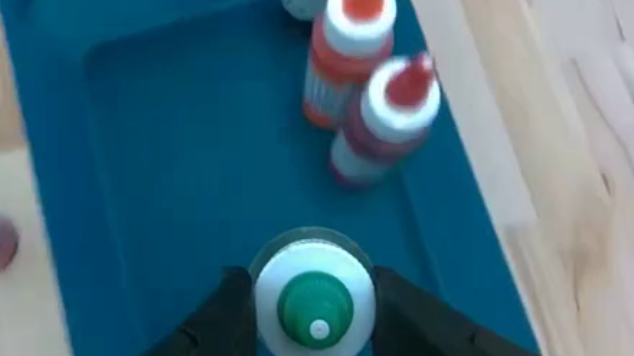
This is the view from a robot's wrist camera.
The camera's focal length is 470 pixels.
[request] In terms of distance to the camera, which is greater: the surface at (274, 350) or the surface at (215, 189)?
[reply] the surface at (215, 189)
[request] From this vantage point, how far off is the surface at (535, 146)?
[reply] around 28.8cm
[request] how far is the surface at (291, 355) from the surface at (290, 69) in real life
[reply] around 21.6cm
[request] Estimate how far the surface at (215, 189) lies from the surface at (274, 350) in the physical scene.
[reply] around 18.1cm
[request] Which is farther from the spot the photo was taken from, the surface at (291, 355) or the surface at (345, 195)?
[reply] the surface at (345, 195)
